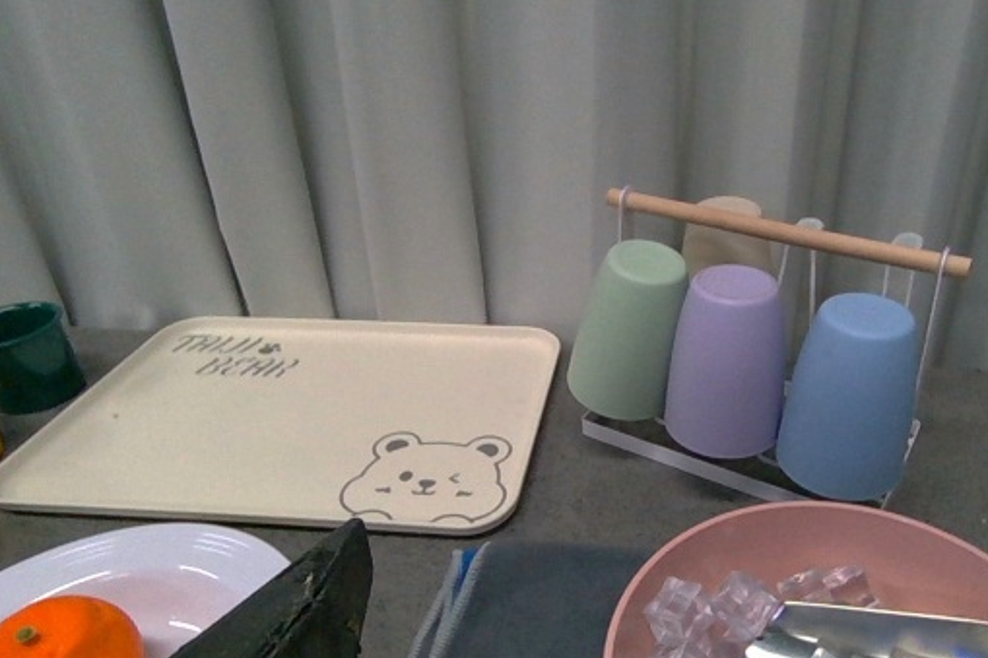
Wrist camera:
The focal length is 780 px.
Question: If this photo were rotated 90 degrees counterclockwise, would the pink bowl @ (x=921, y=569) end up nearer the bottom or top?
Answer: top

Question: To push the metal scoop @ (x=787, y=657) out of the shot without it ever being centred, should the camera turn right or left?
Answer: left

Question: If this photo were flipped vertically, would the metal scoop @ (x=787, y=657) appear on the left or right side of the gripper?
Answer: right

